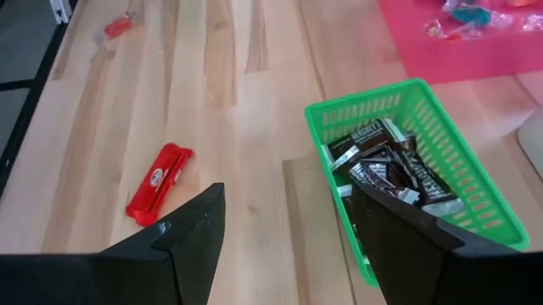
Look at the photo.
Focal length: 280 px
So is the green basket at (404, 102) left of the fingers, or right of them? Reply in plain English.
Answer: In the photo, the green basket is found to the right of the gripper.
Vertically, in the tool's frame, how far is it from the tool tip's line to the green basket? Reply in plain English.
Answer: In the tool frame, the green basket's up/down displacement from the approach line is 0.008m up.
